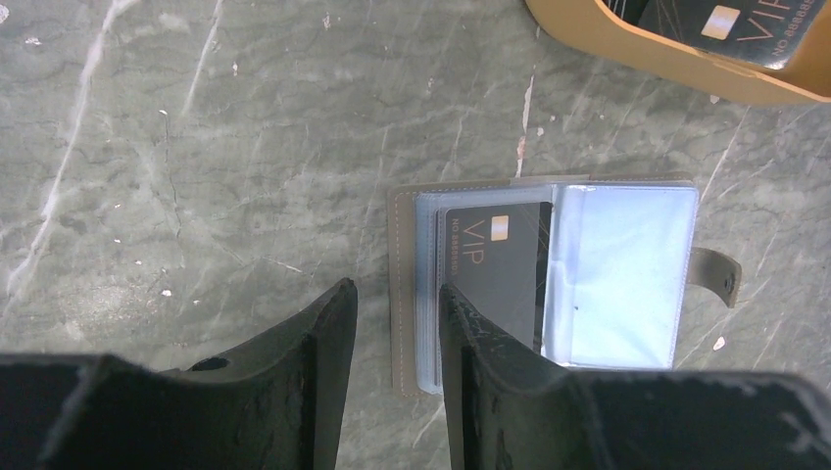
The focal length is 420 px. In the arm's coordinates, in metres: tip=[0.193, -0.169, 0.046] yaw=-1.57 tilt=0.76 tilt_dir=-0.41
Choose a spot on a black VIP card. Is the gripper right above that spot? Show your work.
Black VIP card: pixel (494, 235)
Going straight down, the gripper lands at: (367, 259)
Offset right in the picture ~ 0.054 m
Offset up in the picture ~ 0.011 m
Picture right, in the arm's axes = (cos(yaw), sin(yaw)) = (cos(-1.57), sin(-1.57)) = (0.001, -1.000)
Picture up, in the arm's axes = (-sin(yaw), cos(yaw)) = (1.000, 0.001)
Move = offset right * picture right + offset up * picture up = 0.054 * (0.001, -1.000) + 0.011 * (1.000, 0.001) = (0.011, -0.054) m
Target = tip + move = (0.193, -0.169) + (0.011, -0.054) = (0.204, -0.223) m
Length of the move = sqrt(0.011**2 + (-0.054)**2) = 0.055 m
Lined up (within 0.02 m)? 0.055 >= 0.02, so no
